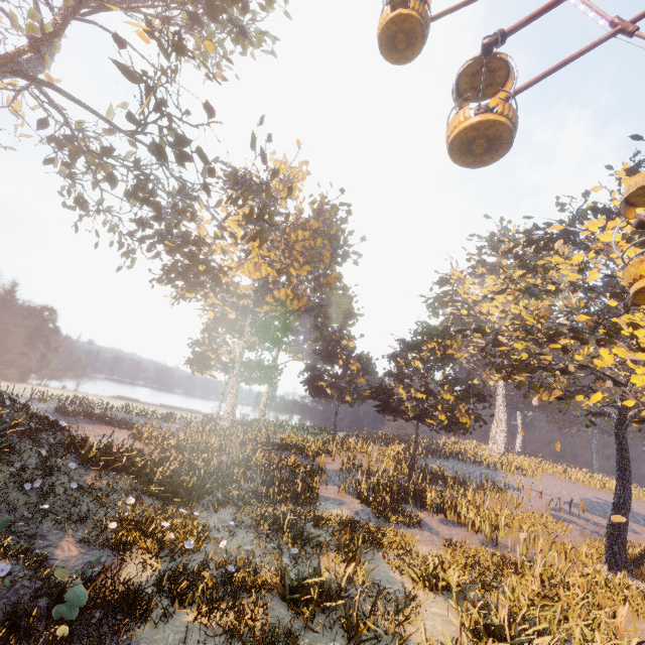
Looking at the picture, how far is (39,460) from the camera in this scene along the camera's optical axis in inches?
416

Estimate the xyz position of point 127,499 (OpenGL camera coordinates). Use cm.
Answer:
(-672, -610, -1112)

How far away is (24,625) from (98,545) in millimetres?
3145

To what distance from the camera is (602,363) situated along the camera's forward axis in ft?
43.8

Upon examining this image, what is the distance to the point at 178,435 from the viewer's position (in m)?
24.9

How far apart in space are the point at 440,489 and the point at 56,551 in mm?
22017

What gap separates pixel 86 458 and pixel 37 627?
667 centimetres

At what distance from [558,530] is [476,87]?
22.7 metres

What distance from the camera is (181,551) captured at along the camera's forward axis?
9.31 meters

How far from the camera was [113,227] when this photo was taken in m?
24.1

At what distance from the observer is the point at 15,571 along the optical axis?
22.9 ft

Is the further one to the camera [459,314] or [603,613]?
[459,314]

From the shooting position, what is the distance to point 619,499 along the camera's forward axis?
14.8 m

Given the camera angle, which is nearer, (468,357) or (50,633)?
(50,633)

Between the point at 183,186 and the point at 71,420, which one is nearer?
the point at 183,186

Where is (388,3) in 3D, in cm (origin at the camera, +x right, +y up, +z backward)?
(243, 1176, -1189)

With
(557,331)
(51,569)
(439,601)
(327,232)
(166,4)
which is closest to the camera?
(51,569)

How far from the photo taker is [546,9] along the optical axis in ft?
26.6

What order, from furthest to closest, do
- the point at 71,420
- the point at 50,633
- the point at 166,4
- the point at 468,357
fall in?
the point at 468,357 → the point at 71,420 → the point at 166,4 → the point at 50,633

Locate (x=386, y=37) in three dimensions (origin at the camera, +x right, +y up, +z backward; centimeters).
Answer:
(217, 966, -1094)

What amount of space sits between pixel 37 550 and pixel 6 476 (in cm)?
276

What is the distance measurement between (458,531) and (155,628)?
14855mm

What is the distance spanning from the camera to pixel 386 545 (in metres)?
12.9
